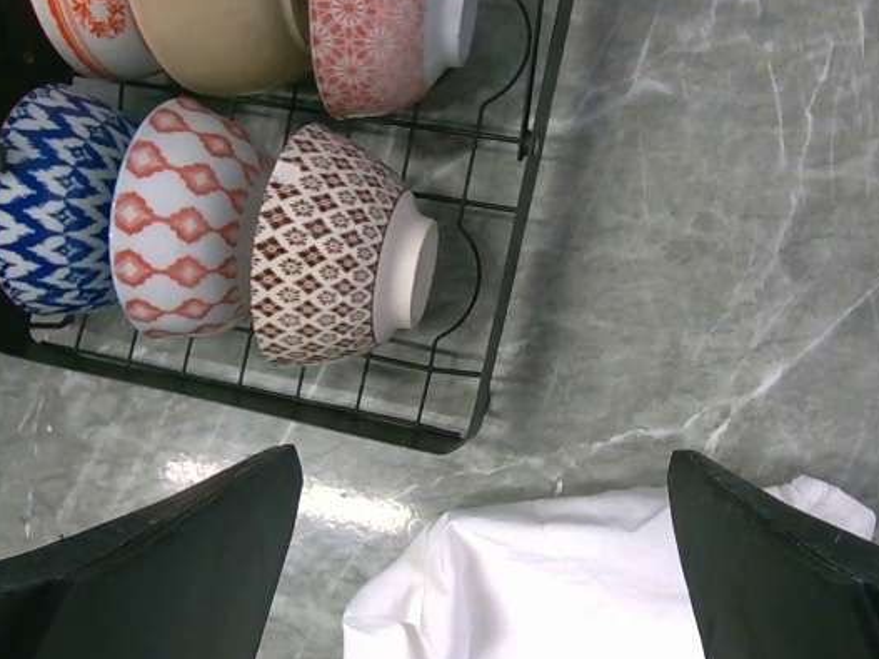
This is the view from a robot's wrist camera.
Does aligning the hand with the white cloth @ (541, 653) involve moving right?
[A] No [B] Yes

B

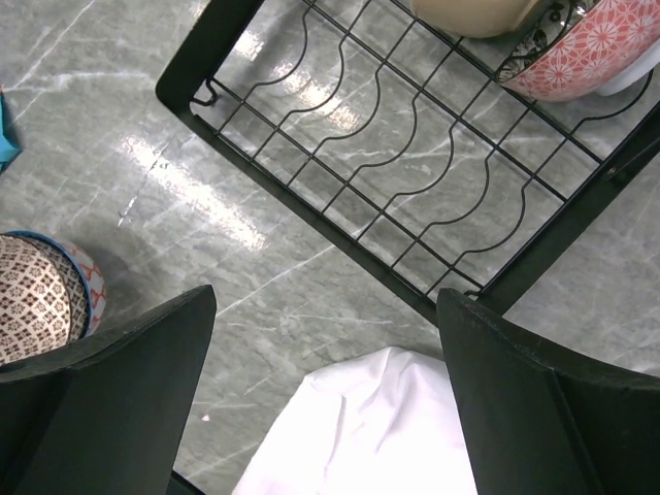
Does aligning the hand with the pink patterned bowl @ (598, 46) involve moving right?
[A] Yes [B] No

A

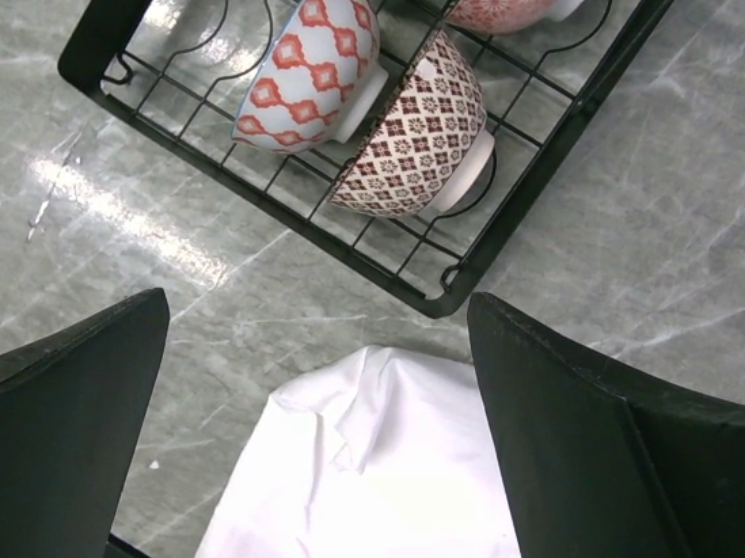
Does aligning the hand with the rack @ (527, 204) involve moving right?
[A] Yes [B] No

A

